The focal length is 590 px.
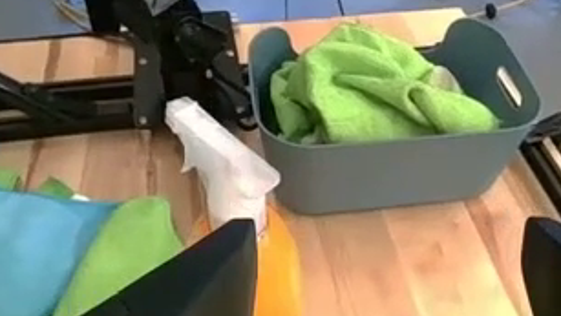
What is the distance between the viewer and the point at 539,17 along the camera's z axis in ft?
8.065

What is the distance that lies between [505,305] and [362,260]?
139 mm

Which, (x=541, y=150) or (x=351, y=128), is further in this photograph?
(x=541, y=150)

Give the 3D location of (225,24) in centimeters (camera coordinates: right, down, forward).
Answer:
(-6.4, -16.2, 72.5)

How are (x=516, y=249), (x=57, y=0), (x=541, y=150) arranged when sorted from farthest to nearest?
(x=57, y=0) → (x=541, y=150) → (x=516, y=249)

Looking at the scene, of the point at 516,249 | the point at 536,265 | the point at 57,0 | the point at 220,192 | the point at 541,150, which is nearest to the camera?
the point at 536,265

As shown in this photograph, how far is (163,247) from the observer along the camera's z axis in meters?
0.550

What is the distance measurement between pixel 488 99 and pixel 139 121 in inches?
15.42

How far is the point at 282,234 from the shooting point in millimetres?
372

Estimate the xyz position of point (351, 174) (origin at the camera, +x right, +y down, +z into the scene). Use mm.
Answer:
(67, 15, 544)

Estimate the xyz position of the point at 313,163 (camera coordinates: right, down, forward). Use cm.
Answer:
(3.1, 0.5, 52.5)

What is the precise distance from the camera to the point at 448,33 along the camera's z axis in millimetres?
680

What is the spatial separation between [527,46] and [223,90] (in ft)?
6.527

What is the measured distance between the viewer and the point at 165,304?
2.89 inches

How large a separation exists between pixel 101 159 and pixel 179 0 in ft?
0.638

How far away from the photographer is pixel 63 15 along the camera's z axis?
2.339m

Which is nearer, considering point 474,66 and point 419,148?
point 419,148

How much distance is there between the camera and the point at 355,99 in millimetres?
546

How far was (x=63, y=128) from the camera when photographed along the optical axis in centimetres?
68.5

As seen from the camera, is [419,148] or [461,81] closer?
[419,148]

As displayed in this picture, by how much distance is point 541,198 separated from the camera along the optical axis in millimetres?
620

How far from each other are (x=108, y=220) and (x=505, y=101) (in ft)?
1.368

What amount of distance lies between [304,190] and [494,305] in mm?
206
